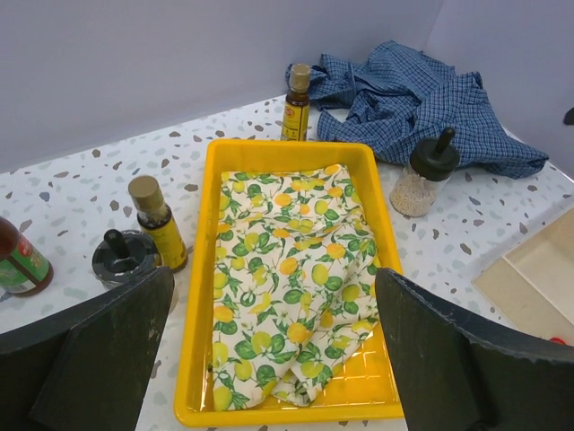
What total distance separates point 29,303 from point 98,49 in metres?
0.360

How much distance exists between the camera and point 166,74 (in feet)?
1.915

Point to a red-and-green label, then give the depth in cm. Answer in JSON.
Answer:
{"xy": [18, 262], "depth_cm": 37.6}

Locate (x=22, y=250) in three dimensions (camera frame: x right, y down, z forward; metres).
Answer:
(-0.294, 0.034, 0.377)

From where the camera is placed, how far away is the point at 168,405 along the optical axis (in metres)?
0.365

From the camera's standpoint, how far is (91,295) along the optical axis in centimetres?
42.7

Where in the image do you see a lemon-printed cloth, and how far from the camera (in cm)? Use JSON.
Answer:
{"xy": [287, 270], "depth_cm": 41.1}

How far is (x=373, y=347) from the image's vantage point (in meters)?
0.416

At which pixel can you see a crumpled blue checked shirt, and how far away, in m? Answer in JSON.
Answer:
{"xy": [421, 100], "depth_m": 0.606}

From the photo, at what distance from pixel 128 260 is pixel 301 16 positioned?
535 mm

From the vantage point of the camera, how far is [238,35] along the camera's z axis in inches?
23.57

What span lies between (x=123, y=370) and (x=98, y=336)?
20mm

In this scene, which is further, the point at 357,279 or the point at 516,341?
the point at 357,279

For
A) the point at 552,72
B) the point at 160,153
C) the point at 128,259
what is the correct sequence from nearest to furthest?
the point at 128,259 → the point at 160,153 → the point at 552,72

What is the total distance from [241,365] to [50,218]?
1.143 feet

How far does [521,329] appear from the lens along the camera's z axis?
442 mm

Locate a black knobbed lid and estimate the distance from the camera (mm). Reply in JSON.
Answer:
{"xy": [121, 259], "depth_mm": 338}

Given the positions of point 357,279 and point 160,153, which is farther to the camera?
point 160,153

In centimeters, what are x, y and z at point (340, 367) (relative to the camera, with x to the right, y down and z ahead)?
(5.3, 16.7, 39.0)

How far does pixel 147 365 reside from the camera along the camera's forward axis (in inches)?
4.77

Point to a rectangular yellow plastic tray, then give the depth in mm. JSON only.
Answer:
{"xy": [270, 153], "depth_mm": 531}

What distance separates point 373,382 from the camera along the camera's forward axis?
393 mm

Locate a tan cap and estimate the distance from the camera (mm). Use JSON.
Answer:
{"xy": [145, 191], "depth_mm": 340}
